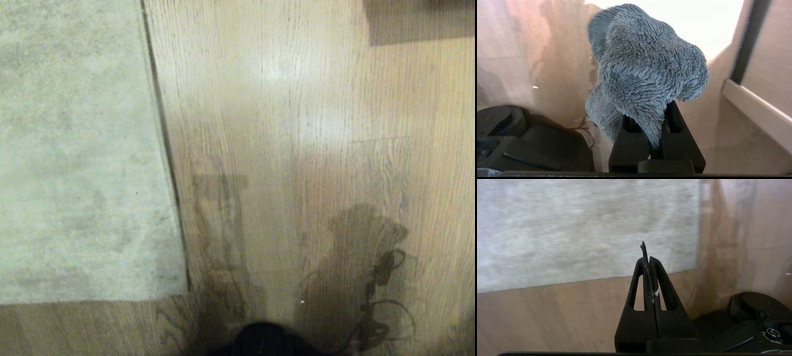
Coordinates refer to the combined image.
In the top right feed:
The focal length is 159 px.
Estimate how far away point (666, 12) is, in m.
0.421
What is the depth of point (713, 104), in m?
0.568
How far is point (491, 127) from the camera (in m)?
0.385
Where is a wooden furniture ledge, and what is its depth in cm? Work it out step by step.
Location: (752, 106)
Opposite edges: (754, 123), (770, 104)
Size in the image = sqrt((770 - 754)^2 + (123 - 104)^2) = 25 px
Physical size ≈ 6.4 cm
Distance from the camera = focal length * physical size / size in the image = 159 * 6.4 / 25 = 40.7 cm
